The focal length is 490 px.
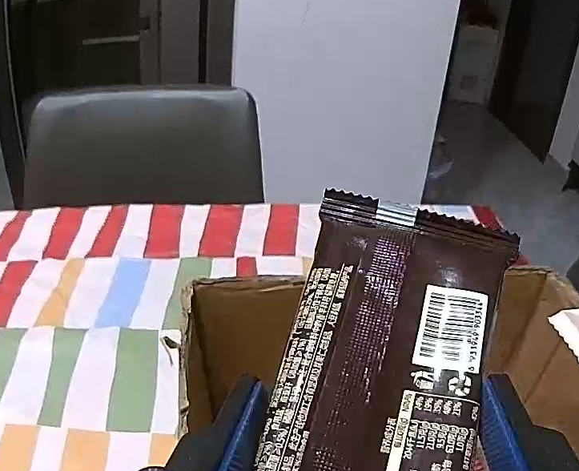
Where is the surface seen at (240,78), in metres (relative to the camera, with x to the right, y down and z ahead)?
(-0.143, -0.427, 1.303)

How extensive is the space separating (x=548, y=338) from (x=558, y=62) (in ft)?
9.168

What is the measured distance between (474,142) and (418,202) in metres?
1.489

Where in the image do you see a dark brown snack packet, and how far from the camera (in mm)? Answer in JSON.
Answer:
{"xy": [378, 422], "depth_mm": 105}

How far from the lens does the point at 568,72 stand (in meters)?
2.357

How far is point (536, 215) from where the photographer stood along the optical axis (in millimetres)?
2110

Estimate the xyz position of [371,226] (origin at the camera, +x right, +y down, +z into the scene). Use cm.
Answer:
(2.3, -0.3, 14.0)

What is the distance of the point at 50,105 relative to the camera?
0.688 metres

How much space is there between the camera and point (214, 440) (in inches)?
3.60

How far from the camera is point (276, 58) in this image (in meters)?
1.276

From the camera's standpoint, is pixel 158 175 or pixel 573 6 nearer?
pixel 158 175

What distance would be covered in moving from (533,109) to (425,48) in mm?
1924

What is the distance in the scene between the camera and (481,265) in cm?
12.9

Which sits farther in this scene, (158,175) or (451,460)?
(158,175)

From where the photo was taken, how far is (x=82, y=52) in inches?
119.53

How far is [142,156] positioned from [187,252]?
0.235 meters

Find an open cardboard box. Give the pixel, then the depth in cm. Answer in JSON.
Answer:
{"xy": [226, 334], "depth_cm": 29.1}

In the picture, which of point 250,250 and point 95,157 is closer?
point 250,250

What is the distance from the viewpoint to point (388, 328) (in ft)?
0.390
